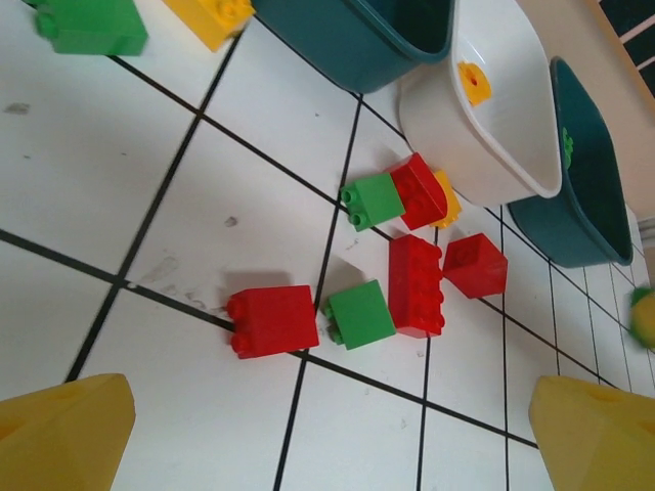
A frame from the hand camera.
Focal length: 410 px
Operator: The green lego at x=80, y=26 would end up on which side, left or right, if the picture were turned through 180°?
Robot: Right.
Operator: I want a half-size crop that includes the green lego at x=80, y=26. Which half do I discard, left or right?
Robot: Right.
